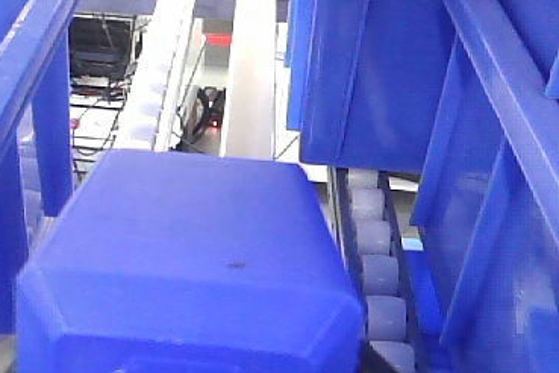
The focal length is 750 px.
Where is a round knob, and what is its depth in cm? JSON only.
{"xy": [188, 351], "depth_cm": 8.9}
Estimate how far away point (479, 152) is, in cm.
39.0
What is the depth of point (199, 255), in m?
0.104
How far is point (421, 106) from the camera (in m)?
0.500
